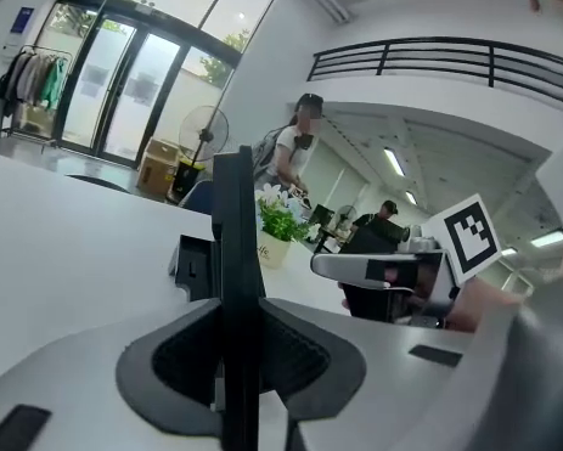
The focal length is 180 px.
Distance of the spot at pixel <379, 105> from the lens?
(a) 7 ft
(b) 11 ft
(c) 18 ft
(a) 7 ft
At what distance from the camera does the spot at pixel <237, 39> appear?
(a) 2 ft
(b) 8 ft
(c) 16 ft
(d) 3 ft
(b) 8 ft
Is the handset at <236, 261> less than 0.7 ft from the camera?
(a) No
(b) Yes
(b) Yes
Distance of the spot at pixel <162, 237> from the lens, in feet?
1 ft
